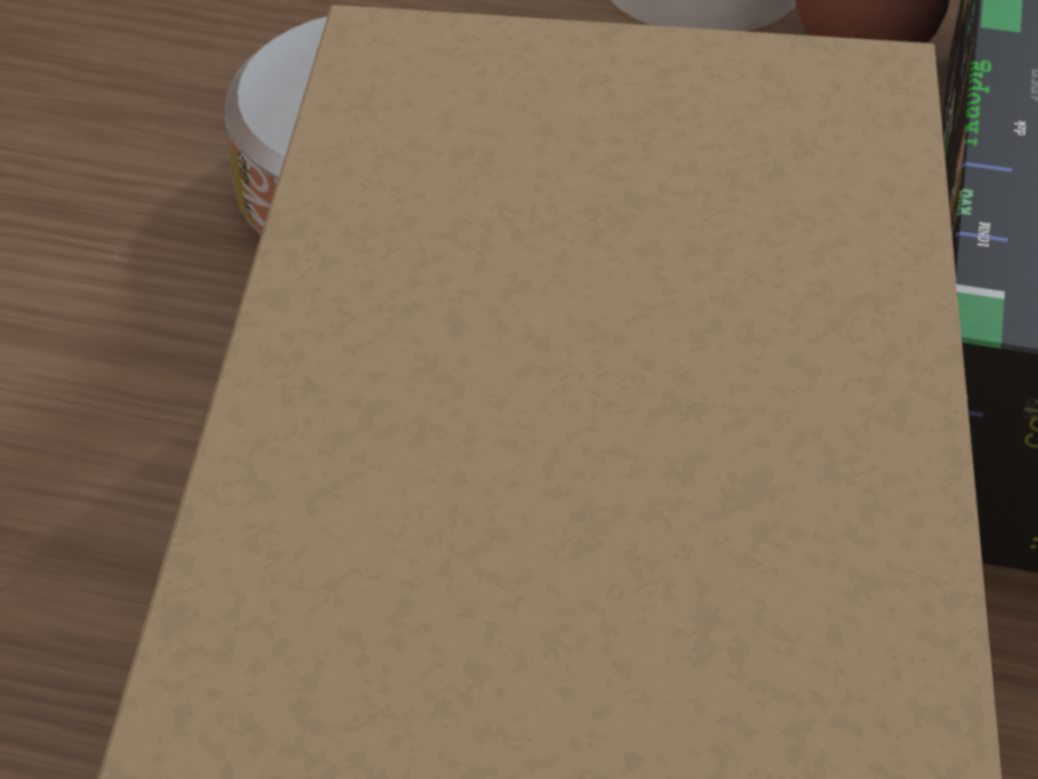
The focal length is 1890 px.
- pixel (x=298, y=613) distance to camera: 32.2 centimeters
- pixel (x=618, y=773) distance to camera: 30.0 centimeters
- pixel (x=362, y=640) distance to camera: 31.8 centimeters
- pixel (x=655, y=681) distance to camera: 31.3 centimeters
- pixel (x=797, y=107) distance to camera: 42.3 centimeters
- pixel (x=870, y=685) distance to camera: 31.3 centimeters
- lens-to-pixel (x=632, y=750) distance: 30.3 centimeters
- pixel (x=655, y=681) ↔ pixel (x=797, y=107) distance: 16.2 centimeters
